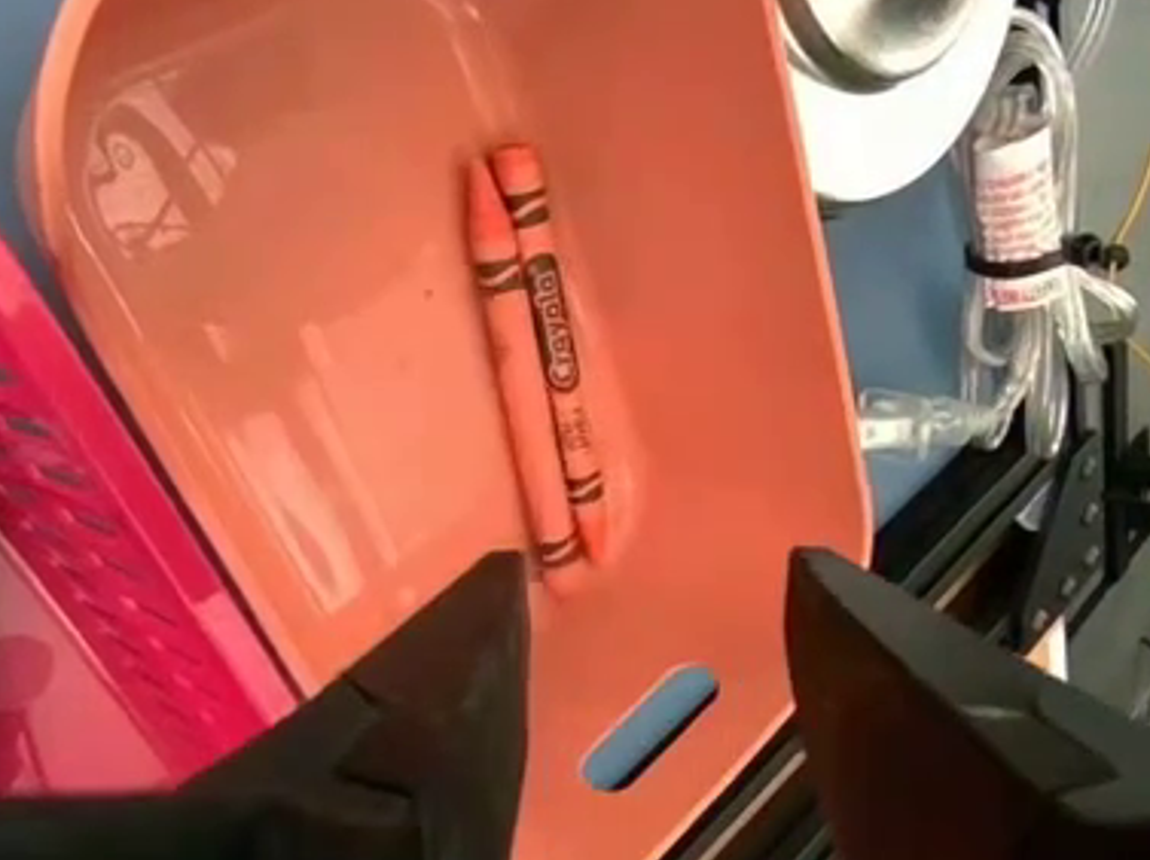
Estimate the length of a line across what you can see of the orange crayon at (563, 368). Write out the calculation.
Real size: about 8.7 cm
Edge pixels: (513, 148), (604, 546)
Apparent size = sqrt((604 - 513)^2 + (546 - 148)^2) = 408 px
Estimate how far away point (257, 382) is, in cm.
16.8
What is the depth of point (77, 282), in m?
0.099
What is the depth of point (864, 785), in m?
0.086
